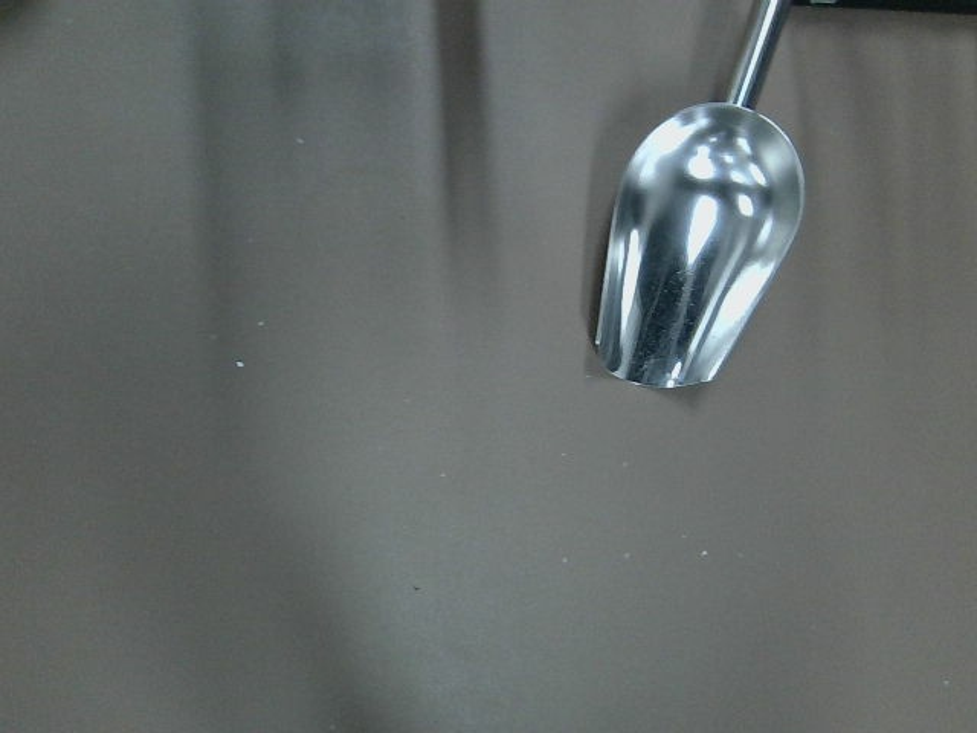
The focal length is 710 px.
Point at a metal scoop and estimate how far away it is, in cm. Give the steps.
Pixel: (710, 194)
Endpoints: (636, 150), (793, 239)
Size in pixels = sqrt((793 - 636)**2 + (239 - 150)**2) = 180 px
Real size ~ 9.6 cm
Distance = focal length * real size / size in pixels = 710 * 9.6 / 180 = 37.9 cm
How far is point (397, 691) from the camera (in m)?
0.38
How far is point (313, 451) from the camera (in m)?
0.37
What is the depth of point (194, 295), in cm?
35.9
